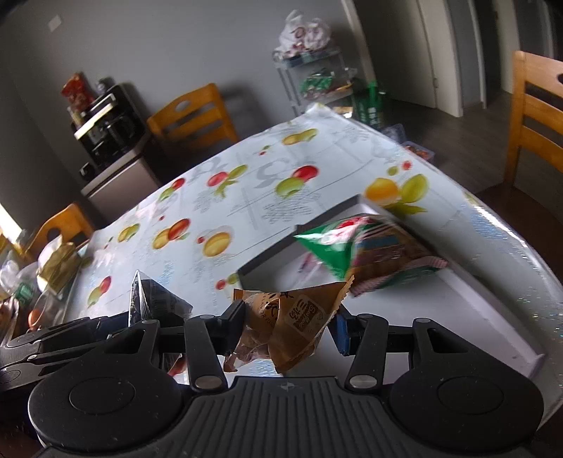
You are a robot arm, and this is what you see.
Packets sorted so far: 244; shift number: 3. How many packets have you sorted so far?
You have sorted 244 packets so far.

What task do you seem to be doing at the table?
You seem to be moving shiny packets to or from a white tray.

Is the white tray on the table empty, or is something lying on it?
Something is lying on it

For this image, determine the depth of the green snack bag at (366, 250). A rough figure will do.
0.21 metres

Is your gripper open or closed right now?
Closed around an object

